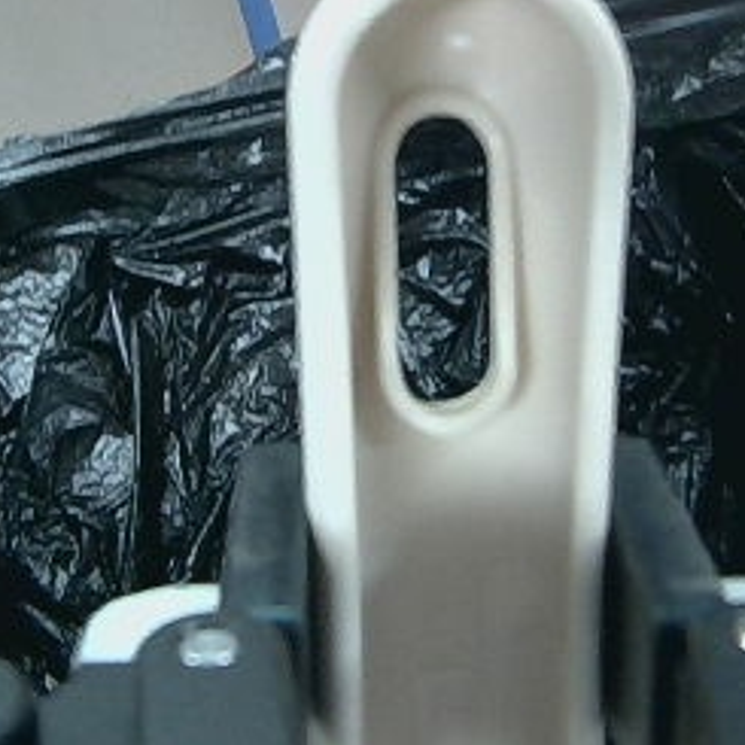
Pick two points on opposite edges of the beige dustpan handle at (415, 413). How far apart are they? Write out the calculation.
Physical size: about 3.1 cm
Opposite edges: (302, 413), (612, 413)
Size in pixels = 612 - 302 = 310 px
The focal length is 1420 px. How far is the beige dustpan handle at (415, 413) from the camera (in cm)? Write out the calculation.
Depth = focal length * physical size / size in pixels = 1420 * 3.1 / 310 = 14.2 cm
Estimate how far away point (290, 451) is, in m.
0.152
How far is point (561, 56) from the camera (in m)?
0.137
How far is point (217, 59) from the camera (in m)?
0.445
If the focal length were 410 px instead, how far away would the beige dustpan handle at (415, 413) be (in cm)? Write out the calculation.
Depth = focal length * physical size / size in pixels = 410 * 3.1 / 310 = 4.1 cm
